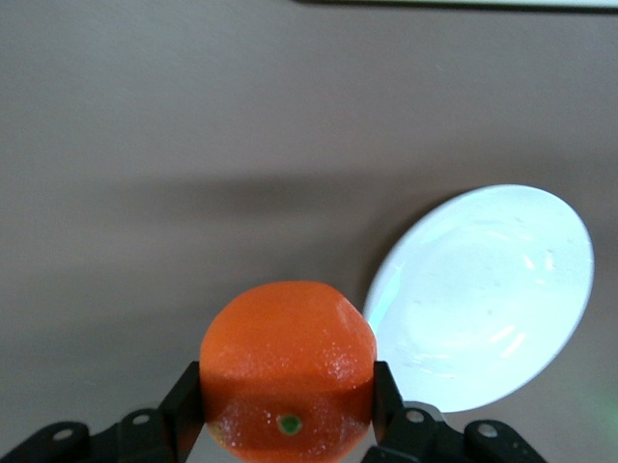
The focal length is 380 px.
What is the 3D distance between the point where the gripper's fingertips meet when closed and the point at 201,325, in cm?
15.8

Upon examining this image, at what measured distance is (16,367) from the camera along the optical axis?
276mm

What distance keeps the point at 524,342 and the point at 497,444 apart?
0.334 metres

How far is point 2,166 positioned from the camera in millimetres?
232

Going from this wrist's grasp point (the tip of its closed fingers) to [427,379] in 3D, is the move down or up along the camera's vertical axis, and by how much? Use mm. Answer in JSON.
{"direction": "down", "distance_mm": 80}

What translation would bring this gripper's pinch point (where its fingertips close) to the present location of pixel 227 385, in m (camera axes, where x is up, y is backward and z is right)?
(0.011, 0.037, -0.019)

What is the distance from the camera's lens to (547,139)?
319 millimetres

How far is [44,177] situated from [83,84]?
0.065m

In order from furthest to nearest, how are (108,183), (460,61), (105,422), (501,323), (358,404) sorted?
1. (501,323)
2. (105,422)
3. (460,61)
4. (108,183)
5. (358,404)

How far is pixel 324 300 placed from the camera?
0.147 meters

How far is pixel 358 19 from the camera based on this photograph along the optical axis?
252 millimetres

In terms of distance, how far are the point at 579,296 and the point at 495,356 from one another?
0.321 ft

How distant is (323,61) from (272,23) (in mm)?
41

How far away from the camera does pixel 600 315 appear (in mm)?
411

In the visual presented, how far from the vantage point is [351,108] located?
0.271 meters

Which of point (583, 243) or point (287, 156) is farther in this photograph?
point (583, 243)

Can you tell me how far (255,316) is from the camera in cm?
13.5

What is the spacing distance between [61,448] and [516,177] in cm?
34.9

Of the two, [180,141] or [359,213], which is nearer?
[180,141]

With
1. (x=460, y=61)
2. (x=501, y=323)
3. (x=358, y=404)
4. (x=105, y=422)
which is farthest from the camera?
(x=501, y=323)

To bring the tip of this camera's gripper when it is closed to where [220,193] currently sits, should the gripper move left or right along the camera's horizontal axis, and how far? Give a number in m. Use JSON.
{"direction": "left", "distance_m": 0.055}

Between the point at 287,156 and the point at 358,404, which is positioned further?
the point at 287,156

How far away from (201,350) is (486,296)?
301 mm

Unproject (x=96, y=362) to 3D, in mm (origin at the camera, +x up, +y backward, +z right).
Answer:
(-99, -289, -168)

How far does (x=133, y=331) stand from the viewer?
0.288 meters

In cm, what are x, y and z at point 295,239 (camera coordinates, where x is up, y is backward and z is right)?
(-0.3, -29.5, -1.3)

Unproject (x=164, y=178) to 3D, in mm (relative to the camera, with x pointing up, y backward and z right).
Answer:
(39, -257, -101)
